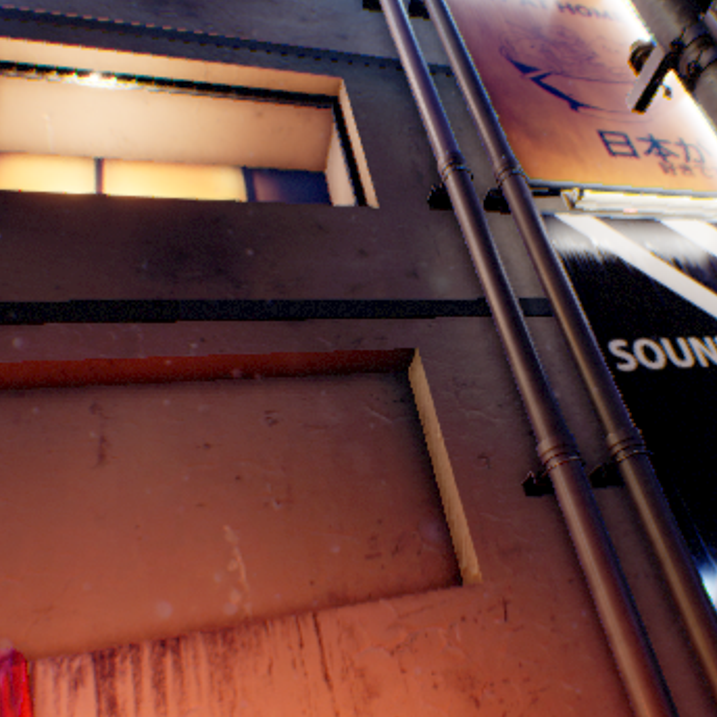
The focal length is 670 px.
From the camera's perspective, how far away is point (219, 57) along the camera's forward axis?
602 centimetres

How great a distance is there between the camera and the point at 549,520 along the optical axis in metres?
3.97

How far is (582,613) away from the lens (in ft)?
12.0

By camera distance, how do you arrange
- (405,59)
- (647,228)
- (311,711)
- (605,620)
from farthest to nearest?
(405,59) → (647,228) → (605,620) → (311,711)

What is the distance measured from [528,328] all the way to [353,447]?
1.41 m

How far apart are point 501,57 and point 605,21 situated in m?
2.01

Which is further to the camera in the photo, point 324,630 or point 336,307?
point 336,307

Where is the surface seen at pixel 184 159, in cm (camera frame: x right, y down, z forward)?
(-160, -187, 668)

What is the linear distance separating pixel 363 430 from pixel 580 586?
168 cm

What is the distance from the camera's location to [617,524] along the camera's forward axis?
404 cm

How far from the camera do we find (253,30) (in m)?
6.37

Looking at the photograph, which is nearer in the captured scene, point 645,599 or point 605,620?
point 605,620

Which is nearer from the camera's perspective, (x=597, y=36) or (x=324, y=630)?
(x=324, y=630)

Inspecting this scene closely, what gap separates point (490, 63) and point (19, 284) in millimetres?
4727

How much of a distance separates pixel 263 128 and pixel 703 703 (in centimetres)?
582

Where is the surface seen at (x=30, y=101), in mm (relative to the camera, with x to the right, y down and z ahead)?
(-2656, -2104, 5994)

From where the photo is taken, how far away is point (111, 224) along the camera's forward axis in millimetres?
4690

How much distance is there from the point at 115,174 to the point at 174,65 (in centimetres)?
114

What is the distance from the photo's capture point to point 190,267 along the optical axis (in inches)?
181

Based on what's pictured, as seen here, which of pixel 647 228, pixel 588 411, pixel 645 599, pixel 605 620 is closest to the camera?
pixel 605 620

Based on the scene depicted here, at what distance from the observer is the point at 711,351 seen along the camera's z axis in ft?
15.9

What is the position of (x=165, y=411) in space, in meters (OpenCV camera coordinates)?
(-1.16, 0.34, 4.26)

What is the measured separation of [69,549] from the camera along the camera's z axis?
3.69m
